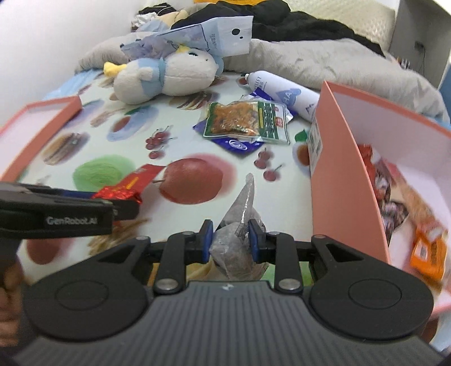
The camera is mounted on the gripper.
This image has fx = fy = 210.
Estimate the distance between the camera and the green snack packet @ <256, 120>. 347 mm.
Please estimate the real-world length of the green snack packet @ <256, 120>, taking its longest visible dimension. 143 mm.
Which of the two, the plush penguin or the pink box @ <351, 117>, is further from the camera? The plush penguin.
